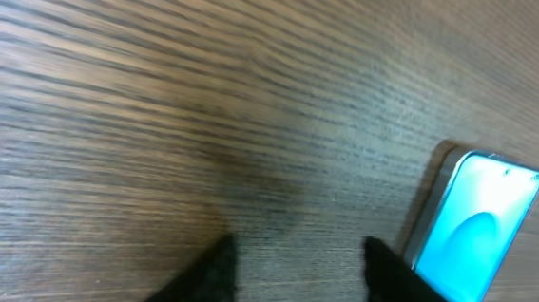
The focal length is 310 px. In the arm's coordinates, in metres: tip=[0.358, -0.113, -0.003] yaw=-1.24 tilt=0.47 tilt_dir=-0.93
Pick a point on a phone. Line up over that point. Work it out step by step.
Phone: at (487, 186)
Going straight down, the gripper lands at: (287, 233)
Error right in the picture ≈ 0.092 m
Error up in the picture ≈ 0.002 m
Picture right, in the arm's axes = (cos(yaw), sin(yaw)) = (cos(-1.24), sin(-1.24)) = (0.325, -0.946)
Picture up, in the arm's axes = (-sin(yaw), cos(yaw)) = (0.946, 0.325)
Move = error right · picture right + error up · picture up = 0.092 · (0.325, -0.946) + 0.002 · (0.946, 0.325) = (0.032, -0.086) m
Goal = tip + move = (0.358, -0.113) + (0.032, -0.086) = (0.390, -0.199) m
Distance to move = √(0.032² + (-0.086)²) = 0.092 m
Lined up to begin with (within 0.02 m)? 0.092 ≥ 0.02, so no
